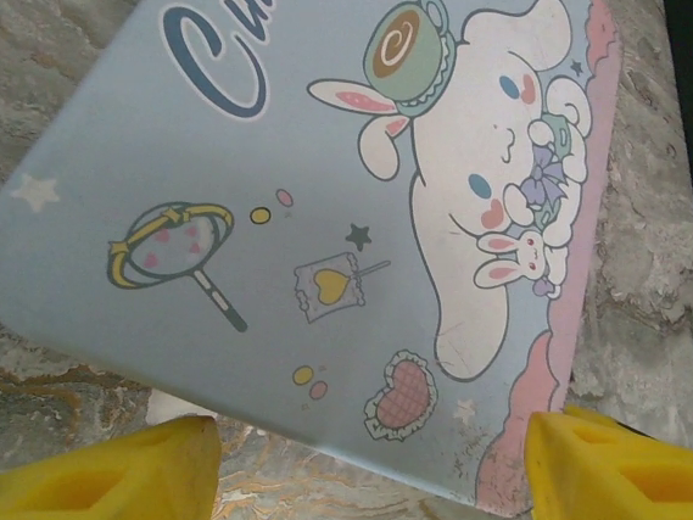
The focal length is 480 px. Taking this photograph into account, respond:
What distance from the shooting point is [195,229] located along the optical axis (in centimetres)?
8.5

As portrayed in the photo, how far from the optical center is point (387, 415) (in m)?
0.096

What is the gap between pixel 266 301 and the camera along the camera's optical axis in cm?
8.9

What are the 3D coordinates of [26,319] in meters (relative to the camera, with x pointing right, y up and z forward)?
(-0.048, -0.009, 0.073)

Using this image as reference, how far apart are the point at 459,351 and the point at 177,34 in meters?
0.087

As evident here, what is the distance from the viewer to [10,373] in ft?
0.427

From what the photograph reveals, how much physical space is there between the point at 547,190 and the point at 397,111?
5.2cm

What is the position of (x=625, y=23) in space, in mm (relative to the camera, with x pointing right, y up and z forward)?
(205, 174, 340)

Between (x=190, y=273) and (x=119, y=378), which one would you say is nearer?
(x=190, y=273)

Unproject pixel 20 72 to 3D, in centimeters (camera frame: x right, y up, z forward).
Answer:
(-9.5, 5.5, 14.2)

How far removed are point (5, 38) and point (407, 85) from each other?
0.119 metres

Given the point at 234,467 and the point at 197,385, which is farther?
the point at 234,467

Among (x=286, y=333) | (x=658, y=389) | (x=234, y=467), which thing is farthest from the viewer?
(x=658, y=389)

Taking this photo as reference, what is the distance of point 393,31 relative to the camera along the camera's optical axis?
4.55 inches

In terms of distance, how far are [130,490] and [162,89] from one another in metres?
0.065

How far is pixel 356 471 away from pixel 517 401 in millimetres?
86

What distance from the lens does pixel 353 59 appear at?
108mm

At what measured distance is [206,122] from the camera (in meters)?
0.089

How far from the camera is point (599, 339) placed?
268 mm

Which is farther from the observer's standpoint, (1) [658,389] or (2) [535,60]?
(1) [658,389]

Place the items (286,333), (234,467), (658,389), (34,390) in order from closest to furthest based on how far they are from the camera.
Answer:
(286,333) → (34,390) → (234,467) → (658,389)

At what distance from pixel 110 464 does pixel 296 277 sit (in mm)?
43

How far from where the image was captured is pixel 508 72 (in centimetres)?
13.4
